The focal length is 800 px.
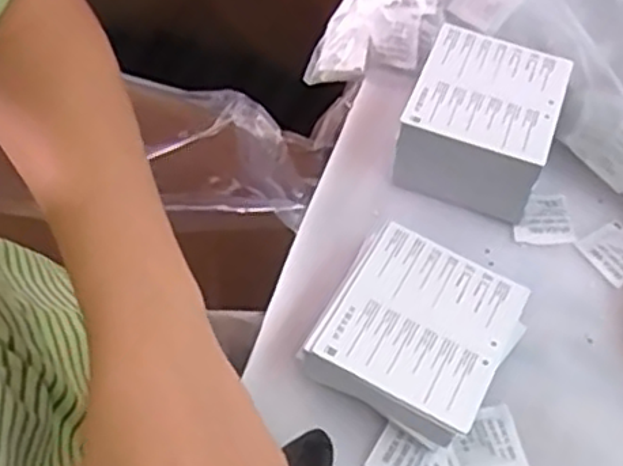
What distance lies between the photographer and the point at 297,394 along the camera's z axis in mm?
444

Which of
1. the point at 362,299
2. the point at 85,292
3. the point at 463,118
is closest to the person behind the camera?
the point at 85,292

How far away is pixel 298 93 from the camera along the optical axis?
1195 millimetres

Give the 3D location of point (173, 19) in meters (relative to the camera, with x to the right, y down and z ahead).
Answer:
(-0.210, -0.324, 1.218)

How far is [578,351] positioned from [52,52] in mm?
337

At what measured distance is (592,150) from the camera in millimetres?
537

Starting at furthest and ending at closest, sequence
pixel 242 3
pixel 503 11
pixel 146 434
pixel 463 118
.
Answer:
pixel 242 3, pixel 503 11, pixel 463 118, pixel 146 434

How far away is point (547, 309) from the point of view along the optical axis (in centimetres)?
48.8

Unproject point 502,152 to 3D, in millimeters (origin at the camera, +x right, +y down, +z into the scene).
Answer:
(114, -48, 473)

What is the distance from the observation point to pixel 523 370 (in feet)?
1.53

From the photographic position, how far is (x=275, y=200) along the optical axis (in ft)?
2.48

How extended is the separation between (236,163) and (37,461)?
1.493 feet

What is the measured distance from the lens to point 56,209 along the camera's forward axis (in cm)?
36.2

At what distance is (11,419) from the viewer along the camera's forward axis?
0.36 meters

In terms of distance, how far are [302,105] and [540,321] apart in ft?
2.54

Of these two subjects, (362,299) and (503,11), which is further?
(503,11)

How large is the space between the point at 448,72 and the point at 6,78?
26.9 cm

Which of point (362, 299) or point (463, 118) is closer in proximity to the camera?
point (362, 299)

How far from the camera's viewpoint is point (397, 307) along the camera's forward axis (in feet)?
1.45

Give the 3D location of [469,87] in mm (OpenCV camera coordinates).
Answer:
(101, -92, 505)

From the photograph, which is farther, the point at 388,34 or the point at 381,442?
the point at 388,34

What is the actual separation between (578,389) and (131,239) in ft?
0.91

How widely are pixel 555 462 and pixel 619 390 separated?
66 millimetres
